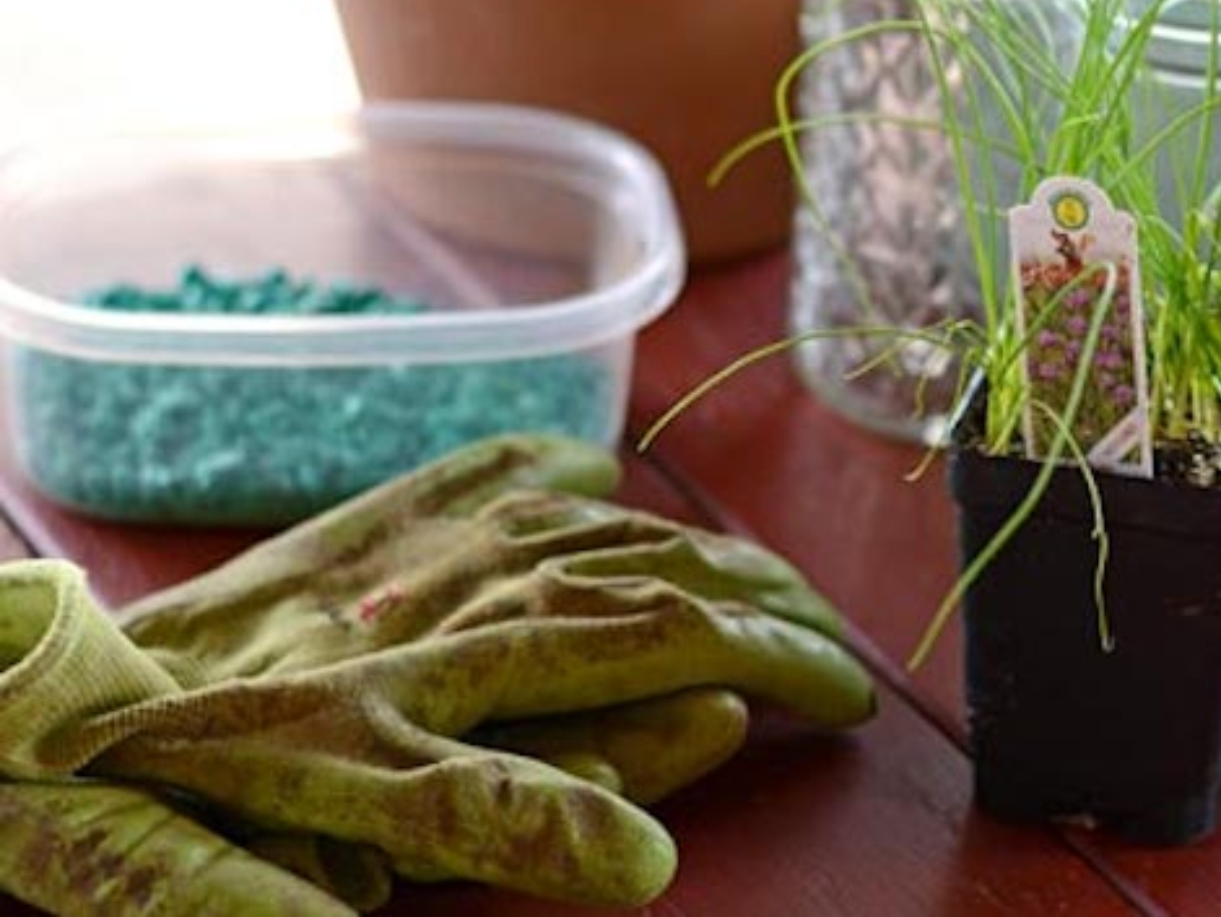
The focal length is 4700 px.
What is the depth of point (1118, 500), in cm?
91.0
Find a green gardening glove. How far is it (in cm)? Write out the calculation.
Position in the image: (474, 572)
Endpoints: (136, 603), (837, 629)
Span in pixels = sqrt((837 - 136)^2 + (629 - 603)^2) = 701 px
True span: about 14.6 cm
Depth = focal length * true span / span in pixels = 4700 * 14.6 / 701 = 97.9 cm
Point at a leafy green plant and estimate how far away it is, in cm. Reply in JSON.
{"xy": [1133, 170], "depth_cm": 93.2}
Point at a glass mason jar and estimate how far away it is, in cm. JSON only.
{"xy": [915, 79], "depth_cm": 110.2}
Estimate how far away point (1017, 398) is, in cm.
92.5
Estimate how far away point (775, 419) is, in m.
1.107
